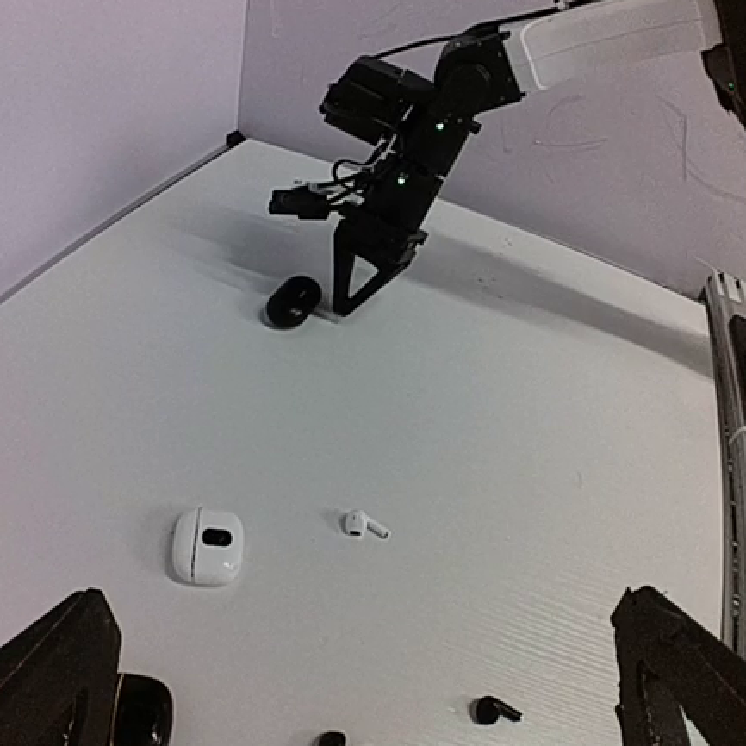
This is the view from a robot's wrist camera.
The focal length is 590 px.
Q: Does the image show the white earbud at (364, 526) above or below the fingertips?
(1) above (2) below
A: 1
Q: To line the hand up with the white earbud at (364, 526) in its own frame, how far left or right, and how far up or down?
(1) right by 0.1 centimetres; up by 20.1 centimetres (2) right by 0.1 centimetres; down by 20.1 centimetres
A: 2
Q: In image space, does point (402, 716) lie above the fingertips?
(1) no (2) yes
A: 1
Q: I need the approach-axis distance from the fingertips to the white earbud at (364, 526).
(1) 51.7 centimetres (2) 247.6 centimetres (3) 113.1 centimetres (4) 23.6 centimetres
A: 4
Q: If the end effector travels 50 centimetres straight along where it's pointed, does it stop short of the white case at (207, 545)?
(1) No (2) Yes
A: 1
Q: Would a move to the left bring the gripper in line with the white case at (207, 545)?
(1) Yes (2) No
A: 1
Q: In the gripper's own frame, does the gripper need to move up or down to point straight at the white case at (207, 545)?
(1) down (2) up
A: 1
